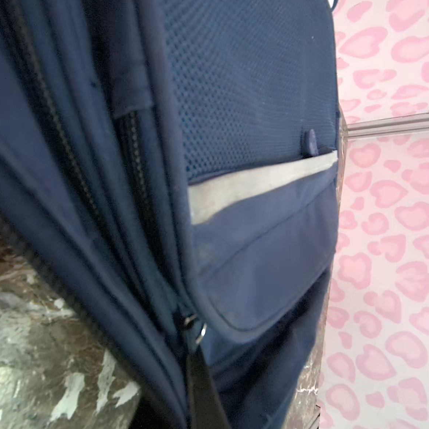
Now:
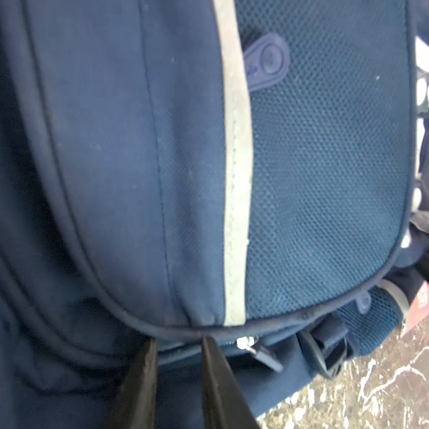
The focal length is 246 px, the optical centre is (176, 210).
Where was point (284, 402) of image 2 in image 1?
hidden
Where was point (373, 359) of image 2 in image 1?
hidden
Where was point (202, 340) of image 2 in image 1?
moved
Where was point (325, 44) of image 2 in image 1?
out of view
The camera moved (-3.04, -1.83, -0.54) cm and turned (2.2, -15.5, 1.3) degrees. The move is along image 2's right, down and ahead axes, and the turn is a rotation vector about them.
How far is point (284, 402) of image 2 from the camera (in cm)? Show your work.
Match in image 1: hidden, so can't triangulate
Depth by eye ~ 20.0 cm
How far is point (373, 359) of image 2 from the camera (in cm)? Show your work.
Match in image 1: hidden, so can't triangulate
Depth by eye ~ 28.9 cm
